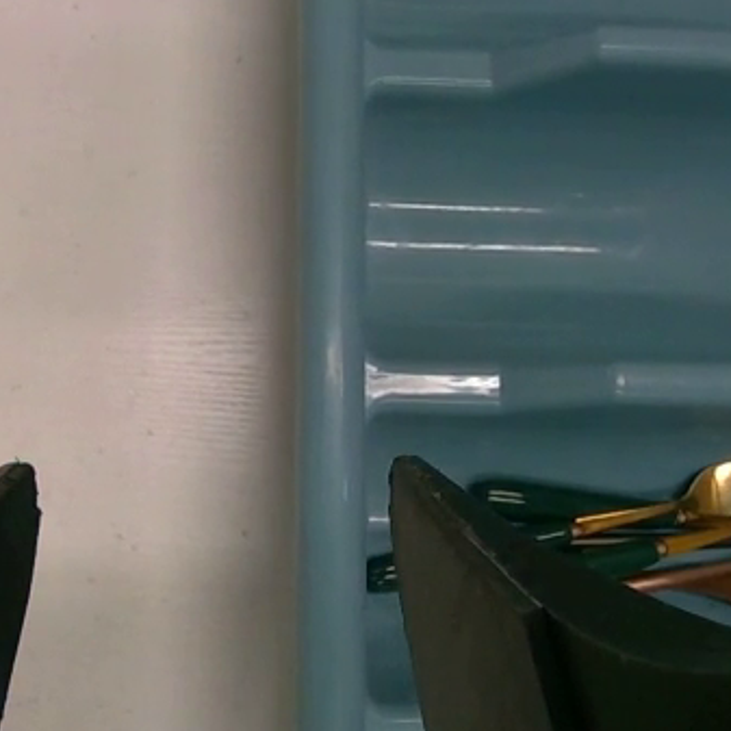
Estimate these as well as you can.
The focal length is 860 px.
Q1. Left or right of the claw is the teal tray at (330, 168)?
A1. right

Q2. What distance is the teal tray at (330, 168) from the camera at? [millimetres] Roughly is fine.
A2. 273 millimetres

